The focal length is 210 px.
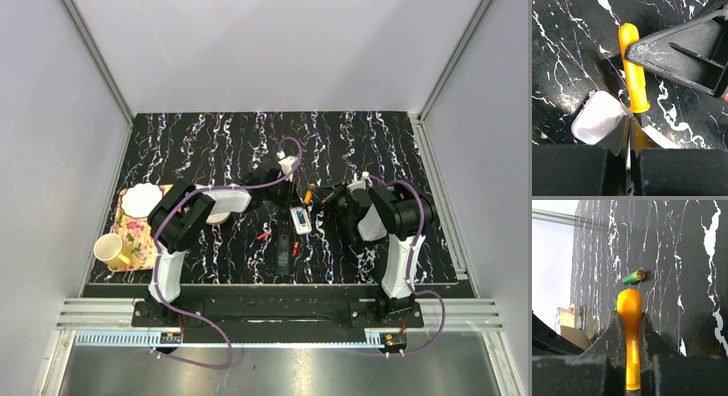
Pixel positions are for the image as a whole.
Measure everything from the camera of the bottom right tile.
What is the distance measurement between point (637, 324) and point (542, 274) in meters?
0.75

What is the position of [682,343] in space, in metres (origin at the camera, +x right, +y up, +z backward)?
(0.039, -0.033, -0.157)

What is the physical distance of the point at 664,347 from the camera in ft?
0.28

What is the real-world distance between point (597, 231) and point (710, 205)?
333 mm

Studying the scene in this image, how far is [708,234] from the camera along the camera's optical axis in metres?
0.14

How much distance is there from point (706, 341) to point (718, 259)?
5.1cm

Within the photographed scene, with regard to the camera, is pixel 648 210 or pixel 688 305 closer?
pixel 688 305

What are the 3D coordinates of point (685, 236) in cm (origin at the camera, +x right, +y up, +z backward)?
(4.2, 4.7, -15.9)

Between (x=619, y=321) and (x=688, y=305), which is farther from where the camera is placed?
(x=688, y=305)

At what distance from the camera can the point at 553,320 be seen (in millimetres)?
805

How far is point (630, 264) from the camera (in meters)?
0.26

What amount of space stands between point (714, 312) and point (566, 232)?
817mm

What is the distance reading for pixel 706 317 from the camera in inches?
5.29

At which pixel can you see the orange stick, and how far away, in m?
(629, 301), 0.131 m

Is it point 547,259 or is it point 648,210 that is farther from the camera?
point 547,259

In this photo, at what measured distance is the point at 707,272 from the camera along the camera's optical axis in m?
0.14

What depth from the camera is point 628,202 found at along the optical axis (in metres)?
0.28

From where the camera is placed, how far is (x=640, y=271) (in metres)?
0.22
